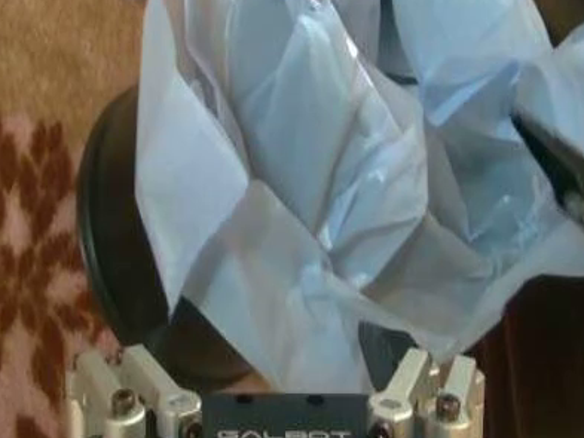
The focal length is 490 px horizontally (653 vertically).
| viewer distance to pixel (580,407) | 61 centimeters. |
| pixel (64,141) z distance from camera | 38 centimeters. |
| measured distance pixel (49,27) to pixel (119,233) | 15 centimeters. |
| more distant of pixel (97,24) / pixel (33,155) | Pixel (97,24). |
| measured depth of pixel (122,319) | 37 centimeters. |
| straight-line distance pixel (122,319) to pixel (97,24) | 21 centimeters. |
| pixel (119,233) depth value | 38 centimeters. |
